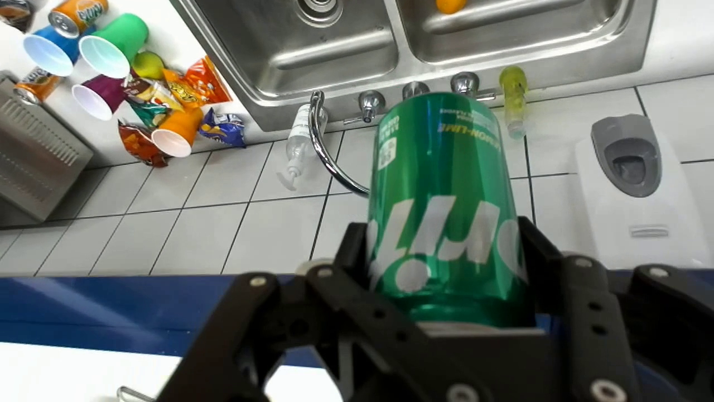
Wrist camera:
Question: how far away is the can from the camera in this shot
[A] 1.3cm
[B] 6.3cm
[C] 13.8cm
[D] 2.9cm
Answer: [C]

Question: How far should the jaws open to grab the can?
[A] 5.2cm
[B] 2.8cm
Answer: [A]

